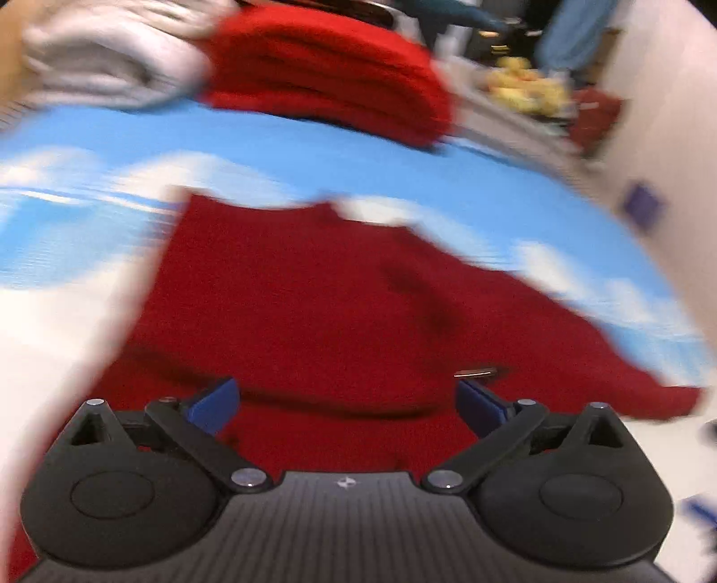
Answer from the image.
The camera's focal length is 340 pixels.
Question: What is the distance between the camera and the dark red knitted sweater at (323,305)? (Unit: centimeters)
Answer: 26.8 cm

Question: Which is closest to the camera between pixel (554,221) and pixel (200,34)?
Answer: pixel (200,34)

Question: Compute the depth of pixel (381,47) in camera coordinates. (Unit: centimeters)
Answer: 51.7 cm

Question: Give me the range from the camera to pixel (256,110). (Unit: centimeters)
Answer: 61.3 cm

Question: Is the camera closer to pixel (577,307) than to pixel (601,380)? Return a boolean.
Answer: false

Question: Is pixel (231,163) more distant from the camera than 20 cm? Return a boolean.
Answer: true

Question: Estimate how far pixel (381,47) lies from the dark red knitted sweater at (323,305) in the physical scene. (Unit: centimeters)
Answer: 56.5 cm

